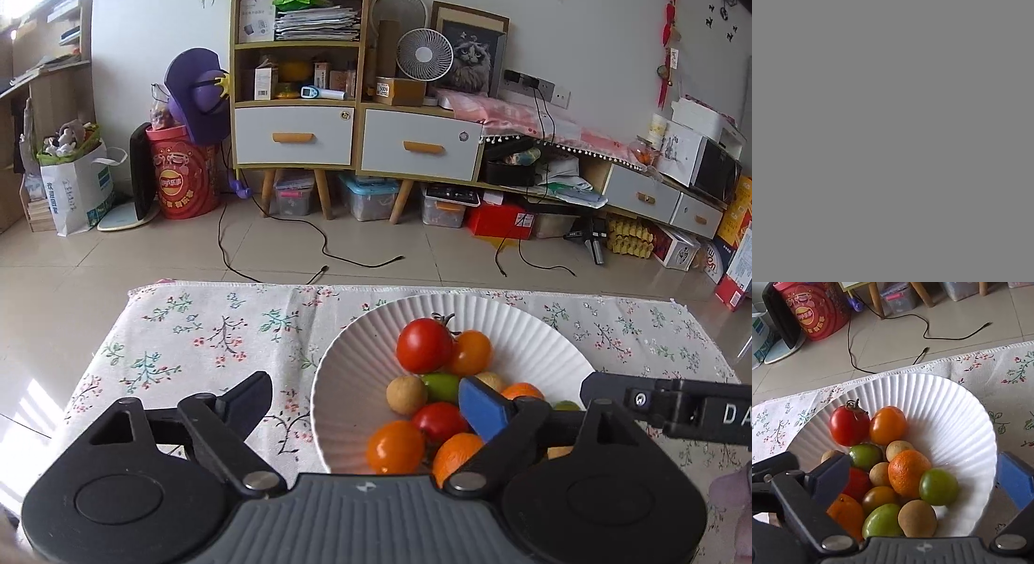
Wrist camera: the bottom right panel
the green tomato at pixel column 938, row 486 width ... 2.8 centimeters
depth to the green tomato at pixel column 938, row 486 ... 18.8 centimeters
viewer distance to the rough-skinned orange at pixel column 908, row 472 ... 20.8 centimeters
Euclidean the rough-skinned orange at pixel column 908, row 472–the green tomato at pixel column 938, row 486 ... 2.9 centimeters
